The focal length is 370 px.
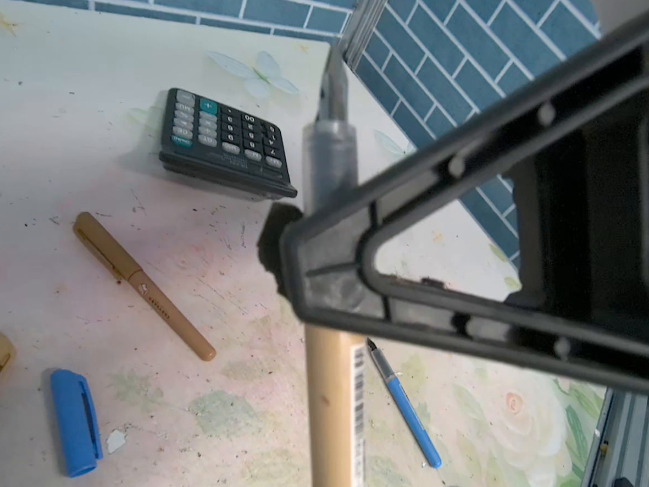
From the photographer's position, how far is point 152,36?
0.486 meters

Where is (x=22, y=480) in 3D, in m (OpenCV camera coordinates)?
(-0.162, 0.120, 0.206)

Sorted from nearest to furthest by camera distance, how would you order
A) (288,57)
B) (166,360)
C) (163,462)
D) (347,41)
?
(163,462), (166,360), (288,57), (347,41)

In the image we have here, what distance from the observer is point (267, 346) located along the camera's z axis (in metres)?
0.309

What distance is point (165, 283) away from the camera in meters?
0.307

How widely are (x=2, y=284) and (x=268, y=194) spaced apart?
219mm

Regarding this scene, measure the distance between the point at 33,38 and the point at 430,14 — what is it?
1.739 ft

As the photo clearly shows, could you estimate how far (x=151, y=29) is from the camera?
492mm

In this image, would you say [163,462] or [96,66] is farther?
[96,66]

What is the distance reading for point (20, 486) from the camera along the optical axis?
204 mm

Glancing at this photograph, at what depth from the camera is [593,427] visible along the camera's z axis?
425 millimetres

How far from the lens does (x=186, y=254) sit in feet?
1.082

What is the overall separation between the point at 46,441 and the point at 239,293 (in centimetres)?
15.3

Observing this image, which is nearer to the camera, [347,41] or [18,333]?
[18,333]

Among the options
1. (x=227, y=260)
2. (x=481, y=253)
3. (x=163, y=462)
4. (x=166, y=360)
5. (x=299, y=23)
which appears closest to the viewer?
(x=163, y=462)

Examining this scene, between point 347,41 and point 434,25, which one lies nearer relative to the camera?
point 434,25

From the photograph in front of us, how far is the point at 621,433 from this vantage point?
1.441 ft

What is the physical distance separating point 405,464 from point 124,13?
0.550 metres

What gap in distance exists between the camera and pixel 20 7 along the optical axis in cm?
41.6

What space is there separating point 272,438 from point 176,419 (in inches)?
2.66

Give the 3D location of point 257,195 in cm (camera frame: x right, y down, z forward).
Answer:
(-6.8, -4.3, 40.4)

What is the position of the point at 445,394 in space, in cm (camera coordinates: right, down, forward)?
(12.6, 14.7, 35.6)

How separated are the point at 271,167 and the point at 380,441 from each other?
0.271 metres
